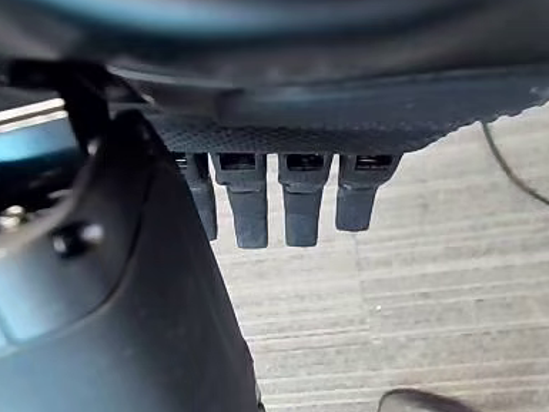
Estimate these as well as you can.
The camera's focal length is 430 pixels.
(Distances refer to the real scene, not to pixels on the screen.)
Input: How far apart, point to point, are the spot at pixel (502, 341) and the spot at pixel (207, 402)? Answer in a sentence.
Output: Taking depth into account, the spot at pixel (502, 341) and the spot at pixel (207, 402) are 0.617 metres apart.
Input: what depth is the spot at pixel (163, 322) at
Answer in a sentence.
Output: From the lens, the spot at pixel (163, 322) is about 0.053 metres away.
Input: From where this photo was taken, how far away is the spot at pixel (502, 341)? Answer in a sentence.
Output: The depth of the spot at pixel (502, 341) is 0.573 metres.
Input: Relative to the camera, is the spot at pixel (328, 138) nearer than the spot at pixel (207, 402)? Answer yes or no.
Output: No
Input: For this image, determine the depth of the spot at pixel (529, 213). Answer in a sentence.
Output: From the viewpoint of this photo, the spot at pixel (529, 213) is 0.581 metres away.
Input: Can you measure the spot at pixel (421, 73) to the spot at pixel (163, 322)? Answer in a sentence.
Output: As the crow flies, the spot at pixel (421, 73) to the spot at pixel (163, 322) is 0.048 metres.
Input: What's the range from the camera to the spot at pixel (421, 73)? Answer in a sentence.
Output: The spot at pixel (421, 73) sits 0.060 metres from the camera.
